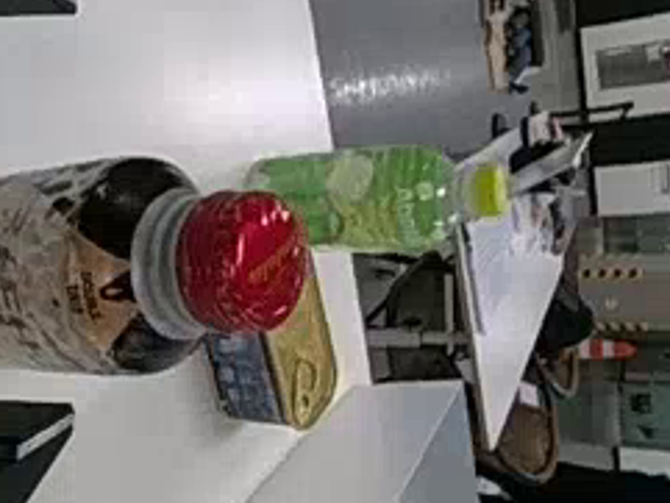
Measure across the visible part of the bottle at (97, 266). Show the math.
Actual span ≈ 5.7 cm
Endpoints: (97, 162), (97, 373)
Apparent span = 373 − 162 = 211 px
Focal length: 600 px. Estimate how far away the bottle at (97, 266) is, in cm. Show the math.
Distance from the camera = focal length × actual span ÷ apparent span = 600 × 5.7 ÷ 211 = 16.2 cm
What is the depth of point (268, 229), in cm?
15.3
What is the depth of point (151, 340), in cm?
15.9
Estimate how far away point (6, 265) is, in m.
0.157
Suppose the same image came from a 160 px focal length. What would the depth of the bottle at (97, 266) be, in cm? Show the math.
Distance from the camera = focal length × actual span ÷ apparent span = 160 × 5.7 ÷ 211 = 4.3 cm
